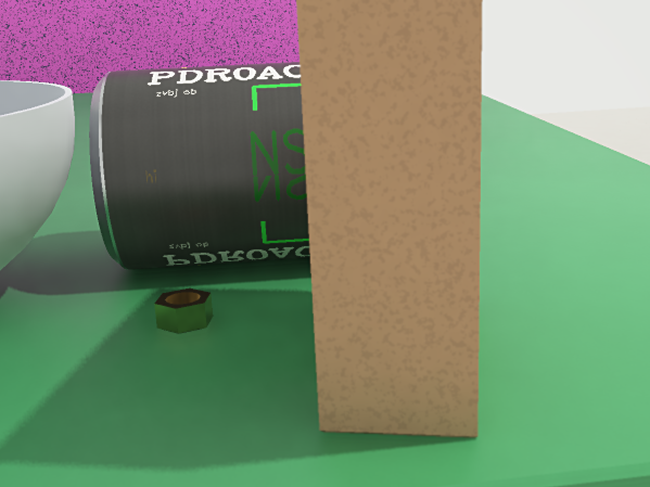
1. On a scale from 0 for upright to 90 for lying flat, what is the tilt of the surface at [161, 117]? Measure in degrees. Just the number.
40
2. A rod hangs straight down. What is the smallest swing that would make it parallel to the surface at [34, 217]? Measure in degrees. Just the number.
32
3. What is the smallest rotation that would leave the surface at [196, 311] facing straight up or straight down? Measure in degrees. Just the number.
90
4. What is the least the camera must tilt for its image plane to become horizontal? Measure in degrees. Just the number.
73
